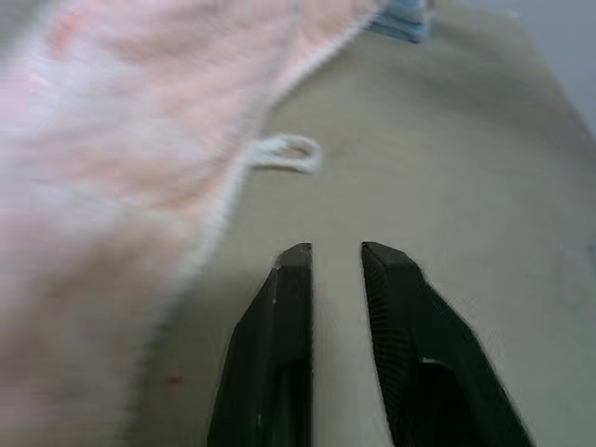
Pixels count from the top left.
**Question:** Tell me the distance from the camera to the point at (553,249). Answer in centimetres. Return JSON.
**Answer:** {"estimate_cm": 18.5}

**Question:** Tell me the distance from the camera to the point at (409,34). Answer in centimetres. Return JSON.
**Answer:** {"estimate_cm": 36.6}

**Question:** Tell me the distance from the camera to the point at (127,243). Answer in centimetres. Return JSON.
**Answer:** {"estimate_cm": 12.6}

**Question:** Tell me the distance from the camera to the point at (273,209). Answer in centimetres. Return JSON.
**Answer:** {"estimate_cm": 16.1}

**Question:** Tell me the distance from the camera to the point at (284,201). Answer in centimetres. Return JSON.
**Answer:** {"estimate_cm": 16.6}

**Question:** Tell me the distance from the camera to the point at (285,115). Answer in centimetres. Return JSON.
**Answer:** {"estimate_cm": 21.2}

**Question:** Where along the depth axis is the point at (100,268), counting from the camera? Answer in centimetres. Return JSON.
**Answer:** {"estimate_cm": 11.8}

